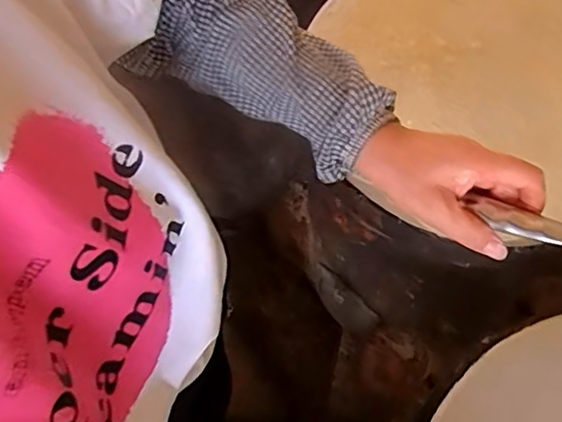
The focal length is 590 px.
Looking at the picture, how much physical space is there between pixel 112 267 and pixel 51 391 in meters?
0.065

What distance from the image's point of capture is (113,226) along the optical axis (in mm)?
336

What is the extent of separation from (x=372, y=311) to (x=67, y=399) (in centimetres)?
58.2

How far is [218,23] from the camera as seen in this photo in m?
0.409

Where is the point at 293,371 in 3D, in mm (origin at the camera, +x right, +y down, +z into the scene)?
(36, 334, 1297)

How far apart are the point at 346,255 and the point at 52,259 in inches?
19.95

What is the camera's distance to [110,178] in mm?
341

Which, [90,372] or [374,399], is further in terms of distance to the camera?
[374,399]

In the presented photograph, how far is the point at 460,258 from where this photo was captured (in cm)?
53.9

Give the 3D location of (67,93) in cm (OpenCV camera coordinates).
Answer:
(-10.3, -5.9, 30.6)

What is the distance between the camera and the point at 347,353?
3.239 ft

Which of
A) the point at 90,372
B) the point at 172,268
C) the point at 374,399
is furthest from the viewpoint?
the point at 374,399

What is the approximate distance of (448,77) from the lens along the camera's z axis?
0.605 meters

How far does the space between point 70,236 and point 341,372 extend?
73.7 centimetres

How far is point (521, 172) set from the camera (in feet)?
1.196

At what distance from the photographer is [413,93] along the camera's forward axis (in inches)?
23.36

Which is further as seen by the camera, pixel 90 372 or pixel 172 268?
pixel 172 268

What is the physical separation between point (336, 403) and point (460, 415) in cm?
53.0

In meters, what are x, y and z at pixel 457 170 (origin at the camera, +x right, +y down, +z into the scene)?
(0.116, -0.026, 0.369)

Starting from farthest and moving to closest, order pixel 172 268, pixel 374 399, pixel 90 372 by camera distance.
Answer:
1. pixel 374 399
2. pixel 172 268
3. pixel 90 372

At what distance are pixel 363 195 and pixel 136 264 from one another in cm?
25.8

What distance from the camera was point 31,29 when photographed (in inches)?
11.13
